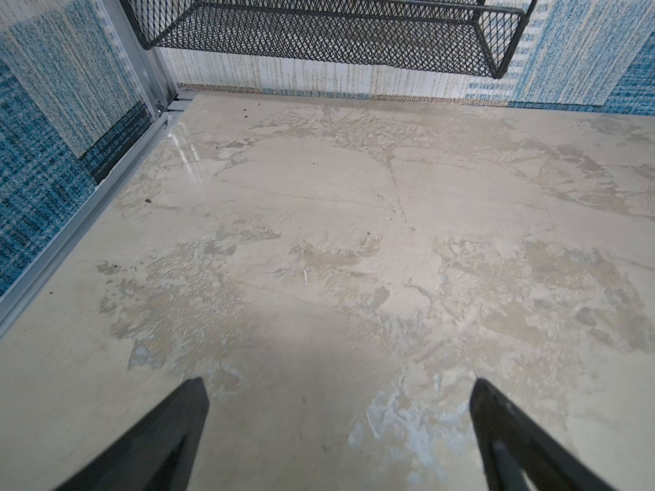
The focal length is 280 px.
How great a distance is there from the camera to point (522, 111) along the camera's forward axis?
349mm

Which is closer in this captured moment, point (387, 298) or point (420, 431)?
point (420, 431)

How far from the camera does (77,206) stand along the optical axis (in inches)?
12.45

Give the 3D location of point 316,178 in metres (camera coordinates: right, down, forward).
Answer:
(-0.011, -0.062, 0.269)

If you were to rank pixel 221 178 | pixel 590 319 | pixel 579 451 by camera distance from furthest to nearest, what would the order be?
pixel 221 178 > pixel 590 319 > pixel 579 451

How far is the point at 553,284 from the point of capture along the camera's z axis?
0.654 feet

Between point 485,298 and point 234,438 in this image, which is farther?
point 485,298

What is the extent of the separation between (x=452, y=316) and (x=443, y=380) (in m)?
0.041

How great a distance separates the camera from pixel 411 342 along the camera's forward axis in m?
0.176

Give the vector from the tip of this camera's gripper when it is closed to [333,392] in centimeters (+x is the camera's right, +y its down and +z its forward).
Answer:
(0.2, 3.1, 6.5)

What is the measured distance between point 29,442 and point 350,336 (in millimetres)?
175

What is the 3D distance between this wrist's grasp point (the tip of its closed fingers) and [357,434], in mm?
71

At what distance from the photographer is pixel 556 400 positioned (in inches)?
6.14

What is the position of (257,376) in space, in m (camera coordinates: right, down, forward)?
(-0.041, 0.072, 0.166)

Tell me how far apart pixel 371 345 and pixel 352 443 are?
0.050m

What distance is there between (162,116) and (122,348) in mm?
310

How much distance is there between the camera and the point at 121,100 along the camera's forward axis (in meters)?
0.361

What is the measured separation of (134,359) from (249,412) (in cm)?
7.9

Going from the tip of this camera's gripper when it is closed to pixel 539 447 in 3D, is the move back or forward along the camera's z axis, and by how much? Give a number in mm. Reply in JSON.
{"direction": "back", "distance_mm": 32}

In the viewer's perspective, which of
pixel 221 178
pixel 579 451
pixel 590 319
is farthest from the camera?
pixel 221 178

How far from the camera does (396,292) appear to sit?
19.6 centimetres

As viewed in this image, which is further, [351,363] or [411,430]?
[351,363]

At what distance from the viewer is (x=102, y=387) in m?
0.163

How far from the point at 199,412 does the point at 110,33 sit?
44.0 centimetres

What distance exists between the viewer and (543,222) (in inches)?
9.22

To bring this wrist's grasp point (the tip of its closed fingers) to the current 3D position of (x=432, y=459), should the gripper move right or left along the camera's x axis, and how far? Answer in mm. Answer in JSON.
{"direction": "right", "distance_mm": 52}

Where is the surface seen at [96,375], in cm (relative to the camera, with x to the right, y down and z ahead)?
(-13.5, 7.1, 16.7)
